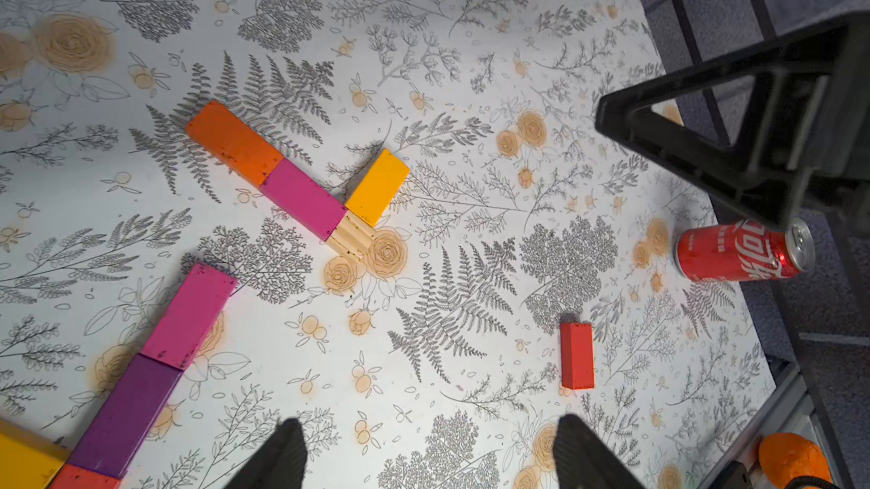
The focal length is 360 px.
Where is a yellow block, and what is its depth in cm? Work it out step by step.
Position in the image: (368, 202)
Edges: (359, 216), (398, 159)
Size in the image = sqrt((398 - 359)^2 + (216 - 159)^2) = 69 px
Physical size ≈ 5.8 cm
Distance from the camera = focal length * physical size / size in the image = 360 * 5.8 / 69 = 30.3 cm
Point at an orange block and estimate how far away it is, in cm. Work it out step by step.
Position in the image: (218, 130)
Edges: (220, 159), (248, 126)
Size in the image = sqrt((248 - 220)^2 + (159 - 126)^2) = 43 px
Physical size ≈ 3.0 cm
Distance from the camera = focal length * physical size / size in the image = 360 * 3.0 / 43 = 25.1 cm
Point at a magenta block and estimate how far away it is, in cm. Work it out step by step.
Position in the image: (181, 330)
Edges: (169, 304), (209, 329)
Size in the image = sqrt((209 - 169)^2 + (329 - 304)^2) = 47 px
Physical size ≈ 2.9 cm
Distance from the camera = focal length * physical size / size in the image = 360 * 2.9 / 47 = 22.2 cm
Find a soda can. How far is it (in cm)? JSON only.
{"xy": [739, 251], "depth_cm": 40.4}
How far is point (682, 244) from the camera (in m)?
0.465
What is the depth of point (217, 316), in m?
0.248
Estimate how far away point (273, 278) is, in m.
0.273
